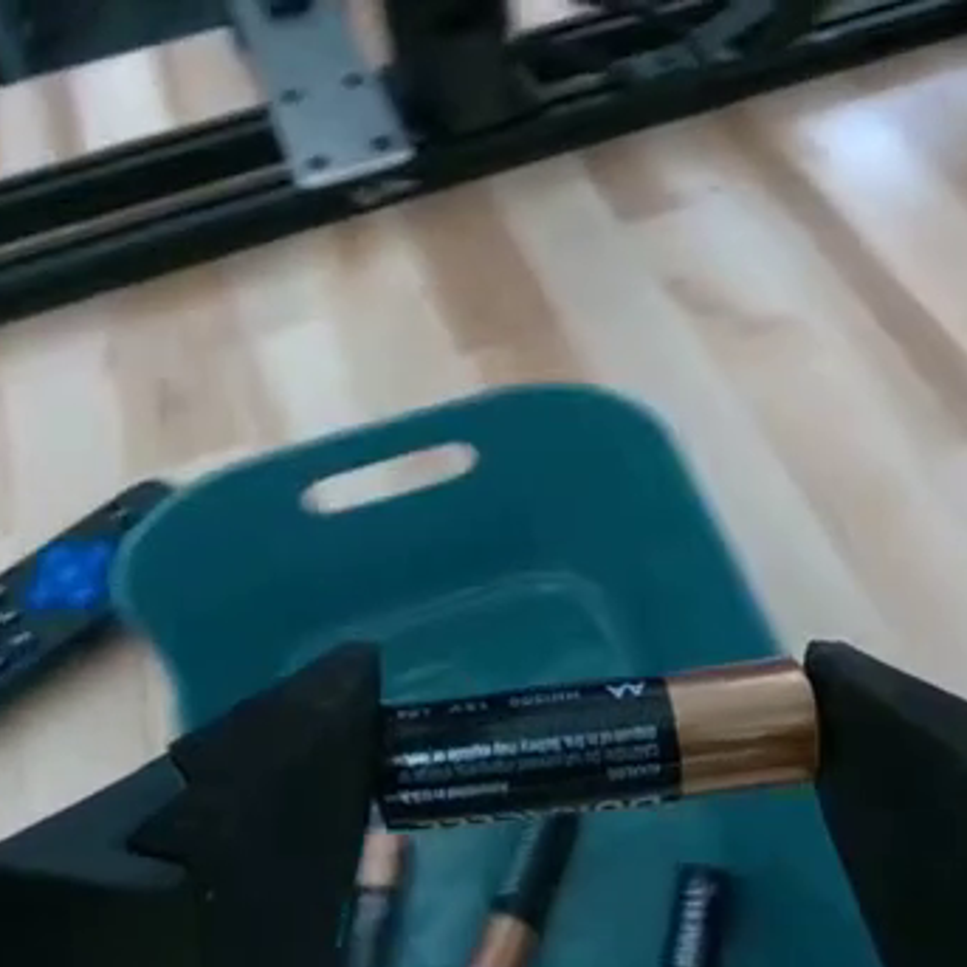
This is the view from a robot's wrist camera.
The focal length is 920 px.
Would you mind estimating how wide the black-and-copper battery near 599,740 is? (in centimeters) 1.3
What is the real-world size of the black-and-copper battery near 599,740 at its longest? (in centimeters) 4.6
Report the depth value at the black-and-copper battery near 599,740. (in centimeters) 9.6
